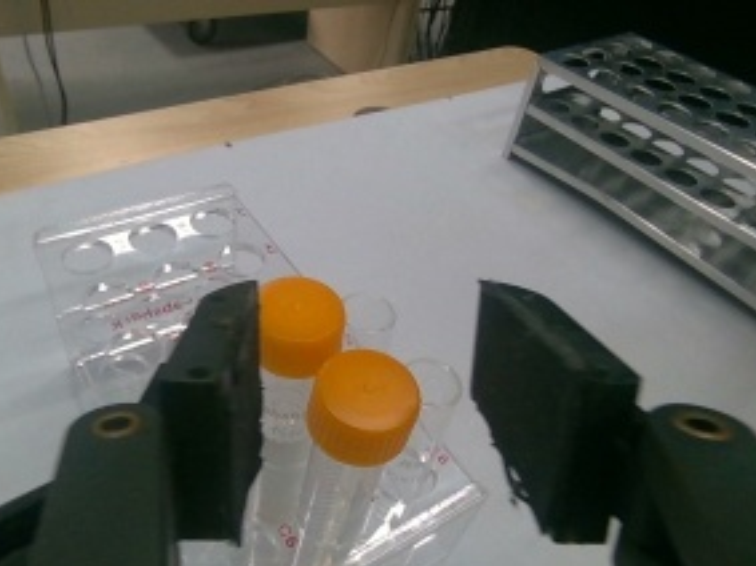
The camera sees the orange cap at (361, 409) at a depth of 107 millimetres.
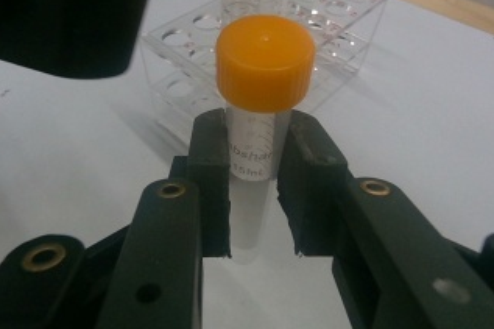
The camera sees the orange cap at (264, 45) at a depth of 61 millimetres.
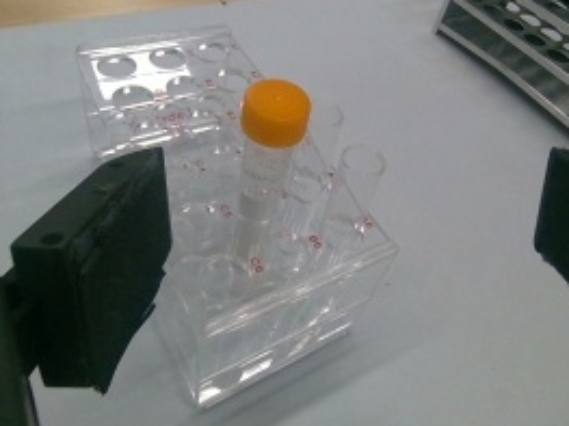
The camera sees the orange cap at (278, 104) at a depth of 141 millimetres.
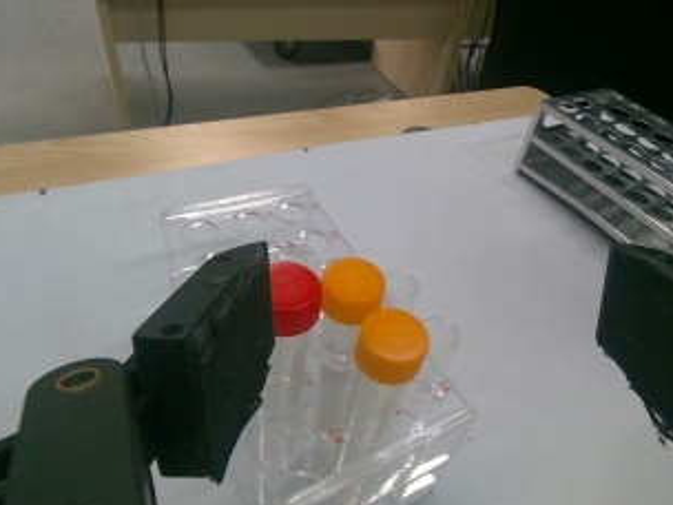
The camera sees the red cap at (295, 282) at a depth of 140 millimetres.
